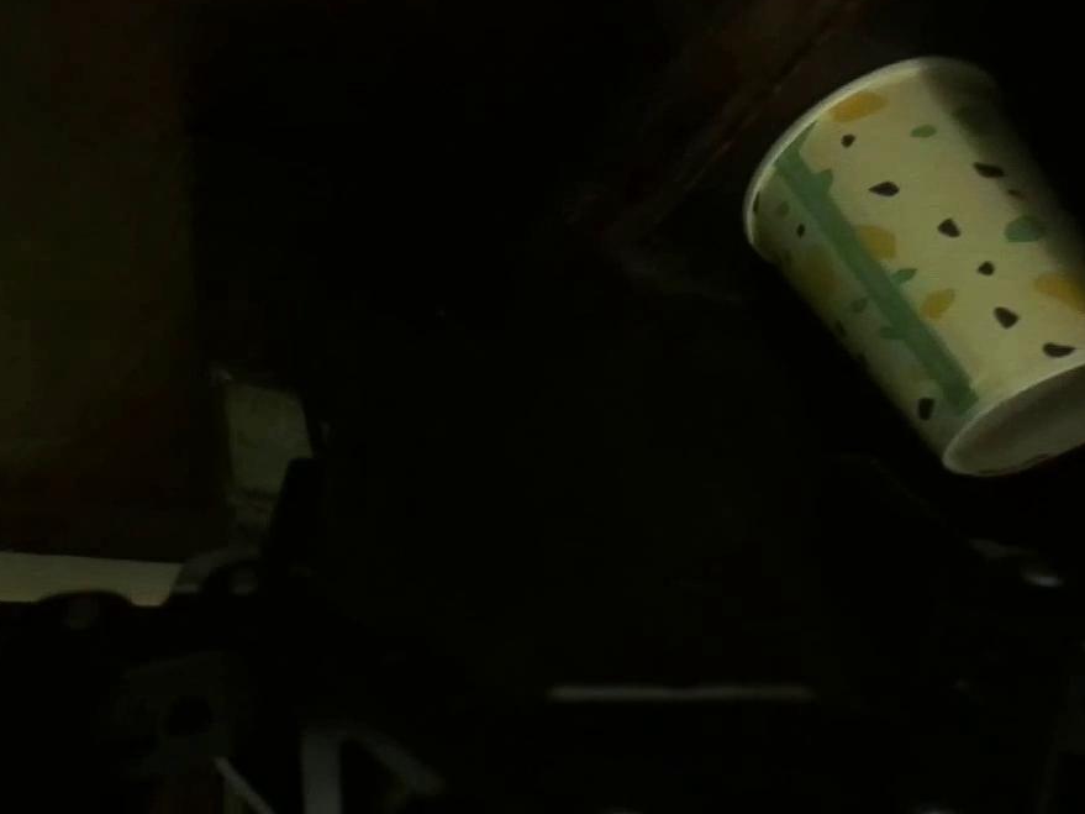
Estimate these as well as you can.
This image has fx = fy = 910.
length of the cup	13.2 centimetres
